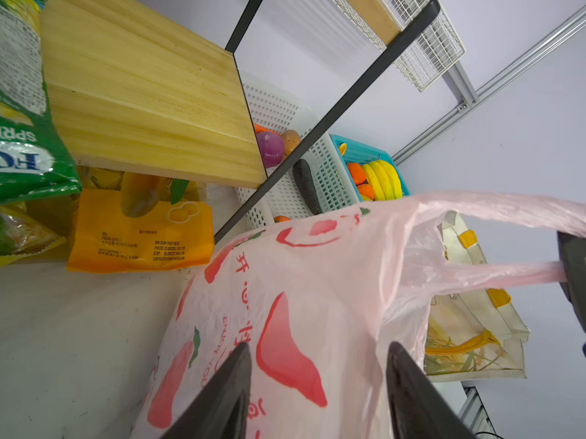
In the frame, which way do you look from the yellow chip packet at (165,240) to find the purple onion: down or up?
Up.

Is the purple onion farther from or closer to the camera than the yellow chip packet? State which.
Farther.

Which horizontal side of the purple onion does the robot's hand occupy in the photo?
Right.

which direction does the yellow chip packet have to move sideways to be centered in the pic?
Right.

